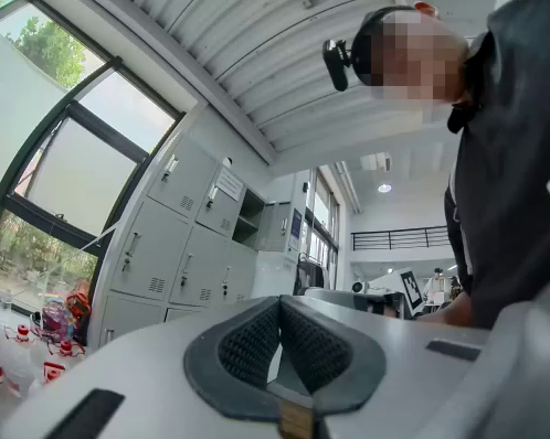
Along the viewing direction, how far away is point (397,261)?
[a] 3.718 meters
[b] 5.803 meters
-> [b] 5.803 meters
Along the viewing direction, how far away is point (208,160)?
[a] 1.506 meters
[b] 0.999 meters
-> [b] 0.999 meters
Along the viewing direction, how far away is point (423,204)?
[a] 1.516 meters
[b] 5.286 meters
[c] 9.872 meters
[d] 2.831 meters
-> [b] 5.286 meters
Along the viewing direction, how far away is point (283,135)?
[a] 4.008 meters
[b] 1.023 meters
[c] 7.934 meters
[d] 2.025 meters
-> [d] 2.025 meters
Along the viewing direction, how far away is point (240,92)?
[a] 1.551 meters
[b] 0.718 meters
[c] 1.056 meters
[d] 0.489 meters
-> [a] 1.551 meters
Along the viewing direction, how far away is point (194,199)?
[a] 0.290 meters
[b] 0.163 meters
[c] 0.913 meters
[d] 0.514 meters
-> [c] 0.913 meters
